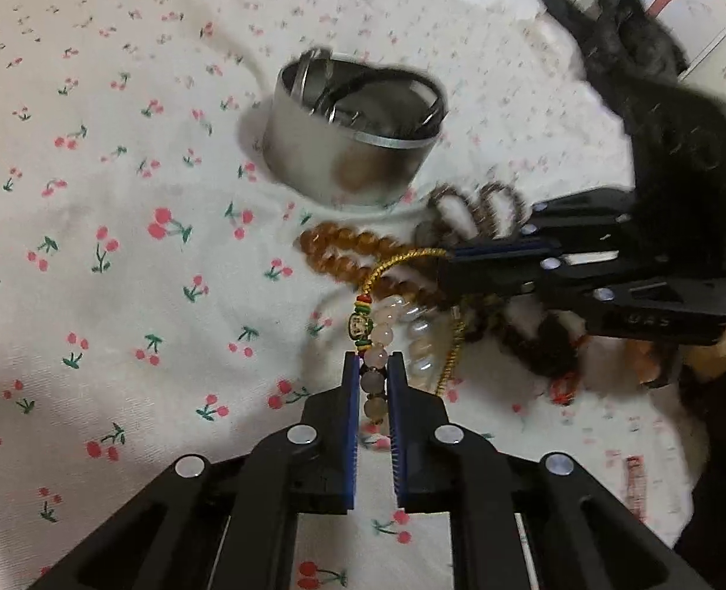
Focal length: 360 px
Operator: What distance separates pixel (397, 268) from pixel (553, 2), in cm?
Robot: about 118.5 cm
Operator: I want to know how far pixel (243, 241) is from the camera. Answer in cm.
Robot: about 15.1 cm
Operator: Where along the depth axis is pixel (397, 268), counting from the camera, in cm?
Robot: about 18.4 cm
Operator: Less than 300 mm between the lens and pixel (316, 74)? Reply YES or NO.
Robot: YES
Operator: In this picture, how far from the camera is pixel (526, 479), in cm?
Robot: about 6.9 cm
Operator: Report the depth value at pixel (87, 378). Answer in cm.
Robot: about 10.4 cm
